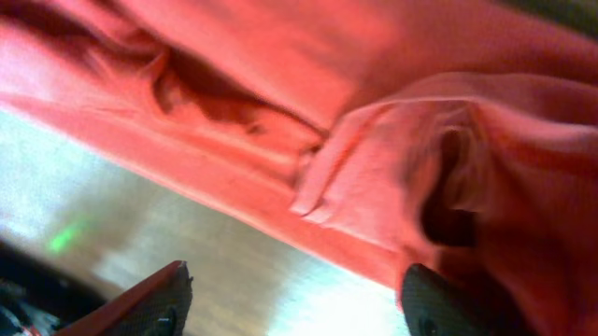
distance from fingertips to the red cloth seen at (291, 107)?
A) 224 mm
B) 149 mm
C) 67 mm
D) 100 mm
C
